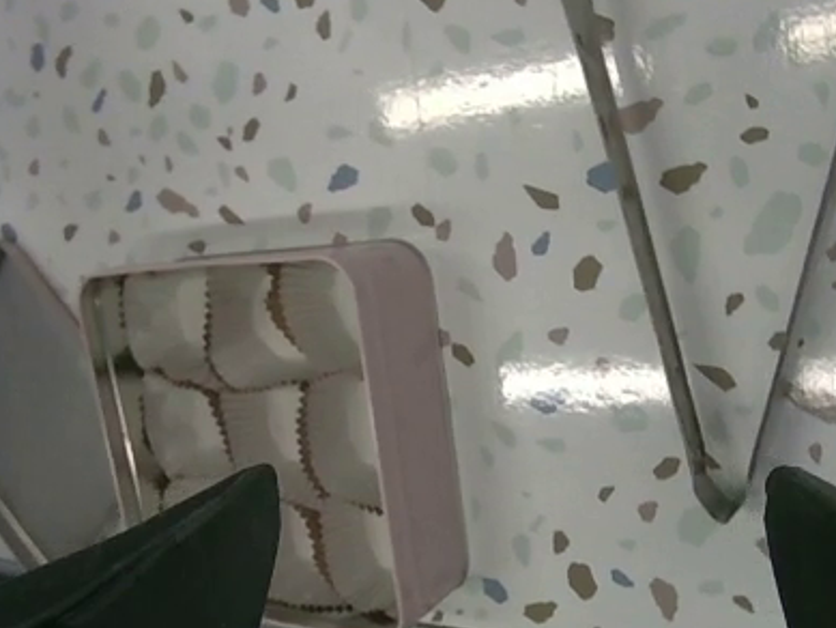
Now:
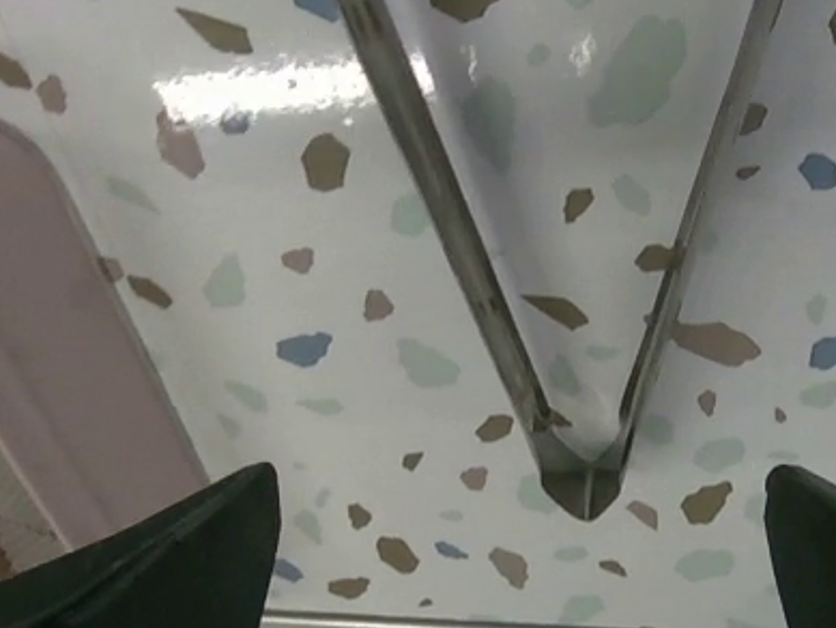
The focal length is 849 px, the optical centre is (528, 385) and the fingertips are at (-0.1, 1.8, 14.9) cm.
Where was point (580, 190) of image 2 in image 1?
[736, 294]
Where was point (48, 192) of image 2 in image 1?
[424, 284]
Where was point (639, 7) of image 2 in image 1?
[774, 186]
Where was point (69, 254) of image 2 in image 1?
[422, 327]
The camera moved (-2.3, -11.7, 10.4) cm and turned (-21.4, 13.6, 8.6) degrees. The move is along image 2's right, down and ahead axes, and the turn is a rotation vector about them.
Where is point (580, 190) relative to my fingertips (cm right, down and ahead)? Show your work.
In image 1: (736, 294)
Lens distortion: small
With the camera's turn undone = (736, 294) rotated by (21.4, -13.6, -8.6) degrees = (499, -68)
Shift in y = -68 - 190 = -258 px
Pixels from centre = -68 - 385 = -453 px
Depth = (focal length * move down - pixels from centre * move ahead) / shift = (849 * (-11.7) - (-453) * 10.4) / (-258) = (-9933.3 - (-4711.2)) / (-258) = -5222.1 / (-258) = 20.2 cm
Right of the camera = (x - centre x) * depth / focal length = (580 - 528) * 20.2 / 849 = 1.2 cm
Down from the camera = (y - centre y) * depth / focal length = (190 - 385) * 20.2 / 849 = -4.6 cm
Offset = (right, down, depth) - fingertips = (1.2, -4.6, 20.2) - (-0.1, 1.8, 14.9) = (1.3, -6.4, 5.3) cm
Between the fingers? no
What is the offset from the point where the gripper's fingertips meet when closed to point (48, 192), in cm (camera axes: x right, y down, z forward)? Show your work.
In image 1: (424, 284)
Lens distortion: small
With the camera's turn undone = (424, 284) rotated by (21.4, -13.6, -8.6) degrees = (135, -52)
Shift in y = -52 - 192 = -244 px
Pixels from centre = -52 - 385 = -437 px
Depth = (focal length * move down - pixels from centre * move ahead) / shift = (849 * (-11.7) - (-437) * 10.4) / (-244) = (-9933.3 - (-4544.8)) / (-244) = -5388.5 / (-244) = 22.1 cm
Right of the camera: about -12.7 cm
Down from the camera: about -5.1 cm
Offset = (right, down, depth) - fingertips = (-12.7, -5.1, 22.1) - (-0.1, 1.8, 14.9) = (-12.6, -6.9, 7.2) cm
Between the fingers? no
